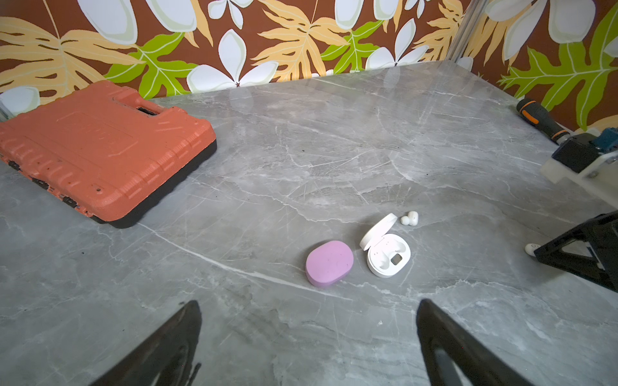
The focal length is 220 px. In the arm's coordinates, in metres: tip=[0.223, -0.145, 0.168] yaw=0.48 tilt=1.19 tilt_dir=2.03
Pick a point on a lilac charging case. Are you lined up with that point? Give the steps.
Lilac charging case: pixel (329, 264)
Spot straight below the gripper: (295, 360)
Error right in the picture ≈ 0.036 m
Error up in the picture ≈ 0.082 m
Picture right, in the arm's axes = (cos(yaw), sin(yaw)) = (cos(0.48), sin(0.48)) = (0.887, 0.462)
Picture up, in the arm's axes = (-sin(yaw), cos(yaw)) = (-0.462, 0.887)
Move = error right × picture right + error up × picture up = 0.036 × (0.887, 0.462) + 0.082 × (-0.462, 0.887) = (-0.006, 0.089) m
New position = tip + move = (0.223, -0.145) + (-0.006, 0.089) = (0.217, -0.056) m
Length of the move = √((-0.006)² + 0.089²) = 0.089 m
Lined up (within 0.02 m)? 0.089 ≥ 0.02, so no
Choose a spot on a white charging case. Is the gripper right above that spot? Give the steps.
White charging case: pixel (388, 257)
Spot straight below the gripper: (295, 360)
Error right in the picture ≈ 0.111 m
Error up in the picture ≈ 0.093 m
Picture right, in the arm's axes = (cos(yaw), sin(yaw)) = (cos(0.48), sin(0.48)) = (0.887, 0.462)
Picture up, in the arm's axes = (-sin(yaw), cos(yaw)) = (-0.462, 0.887)
Move = error right × picture right + error up × picture up = 0.111 × (0.887, 0.462) + 0.093 × (-0.462, 0.887) = (0.055, 0.134) m
New position = tip + move = (0.223, -0.145) + (0.055, 0.134) = (0.278, -0.011) m
Length of the move = √(0.055² + 0.134²) = 0.145 m
Lined up (within 0.02 m)? 0.145 ≥ 0.02, so no
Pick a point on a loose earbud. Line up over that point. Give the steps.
Loose earbud: pixel (409, 218)
Spot straight below the gripper: (295, 360)
Error right in the picture ≈ 0.160 m
Error up in the picture ≈ 0.153 m
Picture right, in the arm's axes = (cos(yaw), sin(yaw)) = (cos(0.48), sin(0.48)) = (0.887, 0.462)
Picture up, in the arm's axes = (-sin(yaw), cos(yaw)) = (-0.462, 0.887)
Move = error right × picture right + error up × picture up = 0.160 × (0.887, 0.462) + 0.153 × (-0.462, 0.887) = (0.071, 0.210) m
New position = tip + move = (0.223, -0.145) + (0.071, 0.210) = (0.294, 0.065) m
Length of the move = √(0.071² + 0.210²) = 0.222 m
Lined up before the move (within 0.02 m)? 0.222 ≥ 0.02, so no
